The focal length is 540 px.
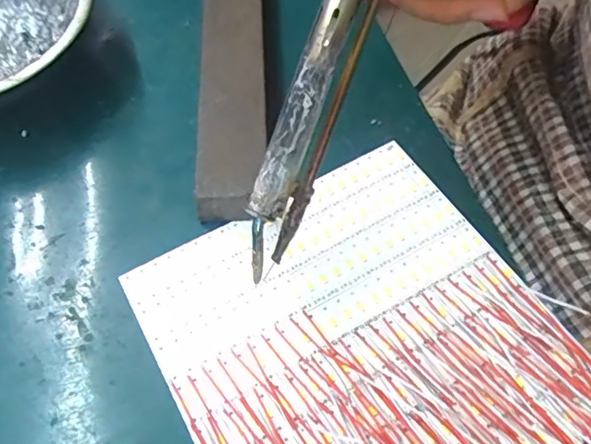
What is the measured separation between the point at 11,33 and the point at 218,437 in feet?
0.755

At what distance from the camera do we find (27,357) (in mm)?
208

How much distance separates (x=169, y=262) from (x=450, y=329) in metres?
0.117

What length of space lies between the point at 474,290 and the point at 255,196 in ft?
0.324

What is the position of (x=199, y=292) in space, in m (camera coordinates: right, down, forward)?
(-0.040, 0.029, 0.224)

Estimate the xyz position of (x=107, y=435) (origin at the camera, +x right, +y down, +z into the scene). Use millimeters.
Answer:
(-69, 79, 195)

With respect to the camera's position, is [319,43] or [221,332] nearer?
[319,43]

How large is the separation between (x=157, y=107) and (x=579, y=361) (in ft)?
0.700

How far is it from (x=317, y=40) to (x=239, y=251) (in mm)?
94

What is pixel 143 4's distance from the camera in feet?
1.004

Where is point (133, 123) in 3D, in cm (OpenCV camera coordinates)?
(-8.1, -4.9, 26.5)

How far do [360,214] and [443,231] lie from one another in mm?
35

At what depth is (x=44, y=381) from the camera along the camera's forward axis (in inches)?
8.01

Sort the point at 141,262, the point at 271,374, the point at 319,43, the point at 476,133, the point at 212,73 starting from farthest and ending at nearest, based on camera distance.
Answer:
the point at 476,133, the point at 212,73, the point at 141,262, the point at 271,374, the point at 319,43

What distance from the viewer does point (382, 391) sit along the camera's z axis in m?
0.208

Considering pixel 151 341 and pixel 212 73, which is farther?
pixel 212 73

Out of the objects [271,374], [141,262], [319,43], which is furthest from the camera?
[141,262]

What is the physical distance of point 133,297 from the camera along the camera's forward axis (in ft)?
0.726

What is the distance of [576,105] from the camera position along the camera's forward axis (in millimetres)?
277

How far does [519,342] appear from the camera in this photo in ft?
0.713

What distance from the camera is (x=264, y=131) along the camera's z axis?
0.247m

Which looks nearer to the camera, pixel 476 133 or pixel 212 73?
pixel 212 73

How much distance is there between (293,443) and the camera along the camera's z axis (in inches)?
7.75
